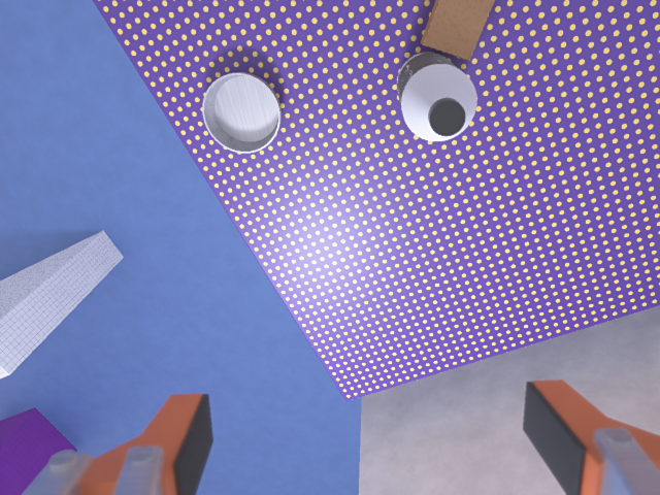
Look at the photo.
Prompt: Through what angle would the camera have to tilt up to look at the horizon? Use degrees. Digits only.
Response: 62

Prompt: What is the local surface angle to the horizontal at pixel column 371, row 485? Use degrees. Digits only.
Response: 90

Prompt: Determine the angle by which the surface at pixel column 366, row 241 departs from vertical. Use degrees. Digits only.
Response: 90

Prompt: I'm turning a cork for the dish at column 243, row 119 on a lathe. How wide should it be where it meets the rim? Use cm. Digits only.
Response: 9

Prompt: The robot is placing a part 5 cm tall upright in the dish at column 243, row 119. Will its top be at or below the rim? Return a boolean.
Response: false

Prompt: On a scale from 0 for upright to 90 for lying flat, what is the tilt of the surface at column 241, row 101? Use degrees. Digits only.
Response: 90

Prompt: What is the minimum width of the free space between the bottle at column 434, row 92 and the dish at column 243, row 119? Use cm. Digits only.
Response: 14

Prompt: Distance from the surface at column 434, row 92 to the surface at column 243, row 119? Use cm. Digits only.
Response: 27

